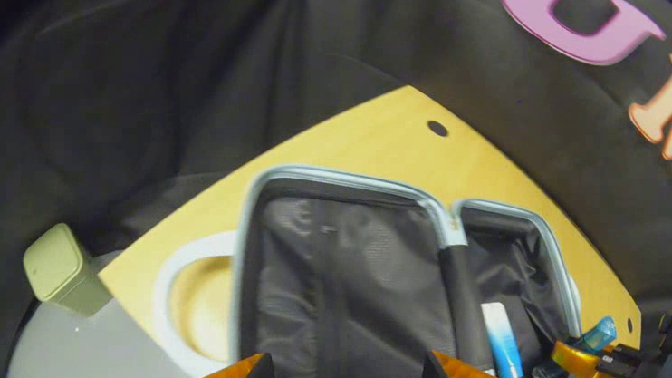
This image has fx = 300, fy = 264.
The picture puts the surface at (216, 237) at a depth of 9.3 in.
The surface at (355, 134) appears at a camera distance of 16.9 in.
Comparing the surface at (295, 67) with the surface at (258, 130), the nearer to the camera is the surface at (295, 67).
